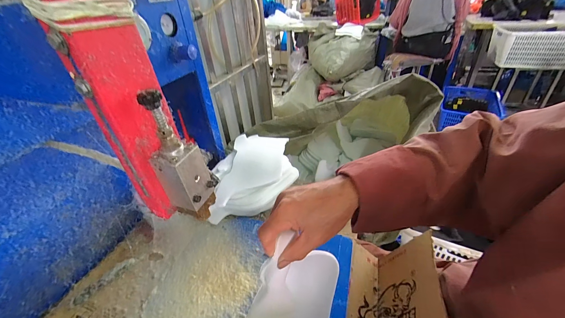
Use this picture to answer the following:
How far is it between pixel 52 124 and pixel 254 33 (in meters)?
0.810

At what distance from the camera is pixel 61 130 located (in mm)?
340

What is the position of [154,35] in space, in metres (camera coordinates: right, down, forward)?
(-0.227, -0.219, 0.452)

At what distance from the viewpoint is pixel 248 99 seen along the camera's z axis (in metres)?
1.063

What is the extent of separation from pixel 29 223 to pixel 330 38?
7.584ft

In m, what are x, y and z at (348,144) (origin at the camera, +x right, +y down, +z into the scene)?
(0.278, -0.062, 1.070)

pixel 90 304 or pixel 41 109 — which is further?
pixel 90 304

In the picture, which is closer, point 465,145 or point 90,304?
point 465,145

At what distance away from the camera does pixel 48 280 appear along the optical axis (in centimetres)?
45.2

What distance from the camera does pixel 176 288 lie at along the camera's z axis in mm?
455

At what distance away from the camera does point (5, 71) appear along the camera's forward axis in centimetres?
28.3

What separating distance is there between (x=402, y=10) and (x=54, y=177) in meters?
2.369

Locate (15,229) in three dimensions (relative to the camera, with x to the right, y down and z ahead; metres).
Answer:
(-0.416, 0.110, 0.397)

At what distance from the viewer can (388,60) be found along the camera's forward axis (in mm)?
2029

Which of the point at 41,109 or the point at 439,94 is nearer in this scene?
the point at 41,109

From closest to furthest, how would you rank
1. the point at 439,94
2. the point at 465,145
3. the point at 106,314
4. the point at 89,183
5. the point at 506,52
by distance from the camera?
the point at 465,145 → the point at 106,314 → the point at 89,183 → the point at 439,94 → the point at 506,52

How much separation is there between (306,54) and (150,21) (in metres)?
2.309

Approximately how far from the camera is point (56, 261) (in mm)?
458

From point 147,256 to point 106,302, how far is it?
0.098 m

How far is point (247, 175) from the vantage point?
558mm

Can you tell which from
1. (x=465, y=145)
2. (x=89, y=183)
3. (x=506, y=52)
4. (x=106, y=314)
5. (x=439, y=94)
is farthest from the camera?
(x=506, y=52)

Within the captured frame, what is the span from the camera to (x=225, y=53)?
88.9 centimetres

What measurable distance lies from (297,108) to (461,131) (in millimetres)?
2039
